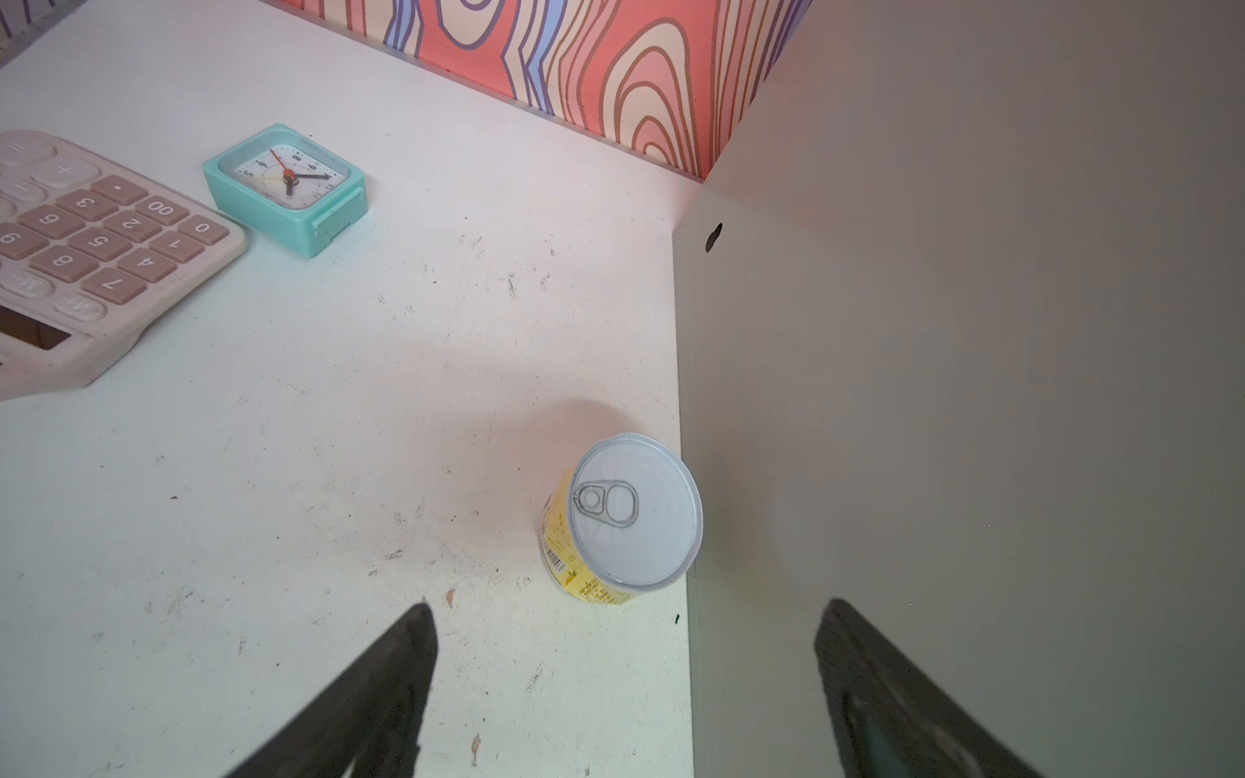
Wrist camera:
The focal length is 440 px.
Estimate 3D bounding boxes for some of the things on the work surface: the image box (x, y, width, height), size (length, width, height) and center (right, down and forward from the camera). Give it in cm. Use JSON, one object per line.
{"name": "yellow tin can", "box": [541, 434, 162, 170], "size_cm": [7.4, 7.0, 6.1], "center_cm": [-0.6, 7.1, 24.4]}
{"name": "teal alarm clock", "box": [203, 124, 165, 133], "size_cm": [7.2, 6.6, 3.2], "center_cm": [-20.7, -11.5, 27.7]}

